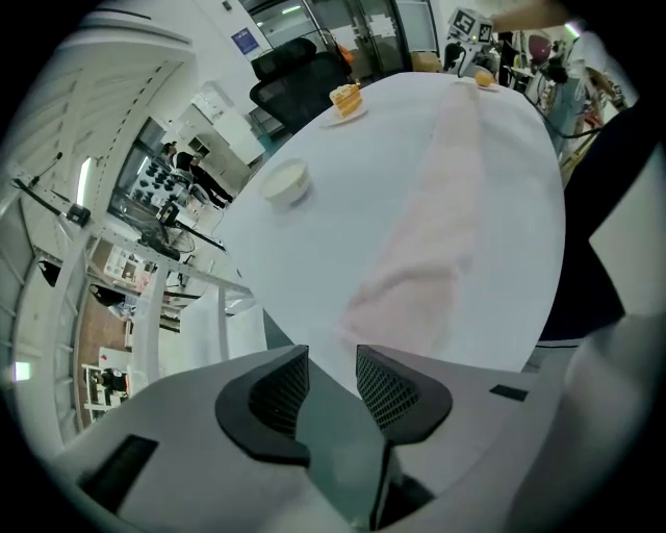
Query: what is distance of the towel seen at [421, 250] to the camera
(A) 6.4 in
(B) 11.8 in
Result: A
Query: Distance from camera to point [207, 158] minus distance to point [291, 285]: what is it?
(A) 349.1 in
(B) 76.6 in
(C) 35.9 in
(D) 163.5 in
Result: B
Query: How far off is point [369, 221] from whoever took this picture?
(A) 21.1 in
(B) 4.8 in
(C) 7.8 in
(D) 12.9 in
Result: C
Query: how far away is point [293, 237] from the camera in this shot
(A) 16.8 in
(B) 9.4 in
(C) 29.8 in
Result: B
